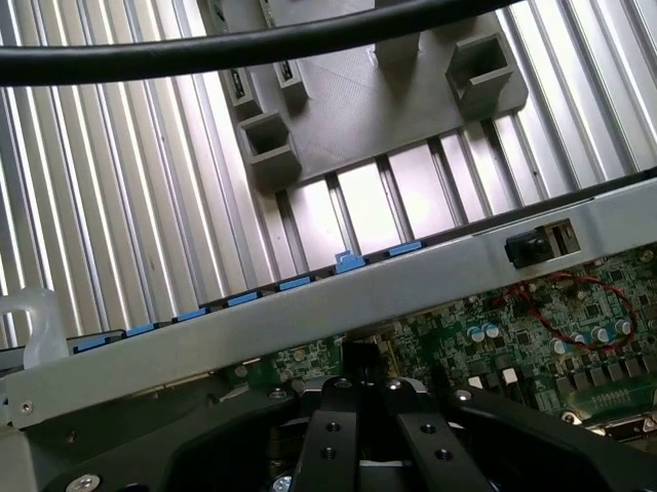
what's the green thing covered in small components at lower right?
It's a printed circuit board.

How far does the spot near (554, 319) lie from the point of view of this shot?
0.25 m.

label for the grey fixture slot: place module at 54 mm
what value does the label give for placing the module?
54 mm

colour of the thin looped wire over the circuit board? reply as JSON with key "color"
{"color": "red"}

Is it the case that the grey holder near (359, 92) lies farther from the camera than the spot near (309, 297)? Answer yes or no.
Yes.

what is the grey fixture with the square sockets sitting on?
a ribbed metal surface

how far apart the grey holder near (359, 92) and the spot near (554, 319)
0.20 m.

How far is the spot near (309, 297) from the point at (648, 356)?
0.24 m.

